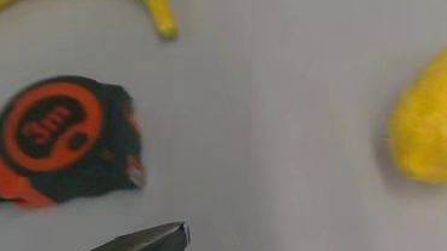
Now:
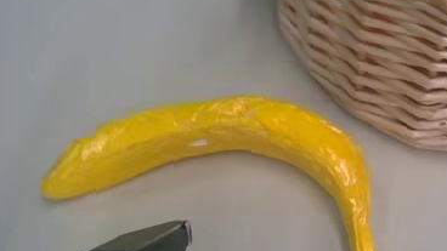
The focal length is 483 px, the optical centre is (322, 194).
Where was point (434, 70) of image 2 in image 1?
out of view
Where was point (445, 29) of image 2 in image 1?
out of view
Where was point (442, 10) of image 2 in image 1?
out of view
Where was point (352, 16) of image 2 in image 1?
out of view
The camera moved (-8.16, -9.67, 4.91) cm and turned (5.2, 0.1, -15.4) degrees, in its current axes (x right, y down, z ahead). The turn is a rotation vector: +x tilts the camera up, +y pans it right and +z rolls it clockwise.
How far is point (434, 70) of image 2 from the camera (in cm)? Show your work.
In image 1: out of view, so can't triangulate
Estimated depth ≈ 21.9 cm
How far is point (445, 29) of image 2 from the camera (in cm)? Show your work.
In image 1: out of view, so can't triangulate
Estimated depth ≈ 20.2 cm
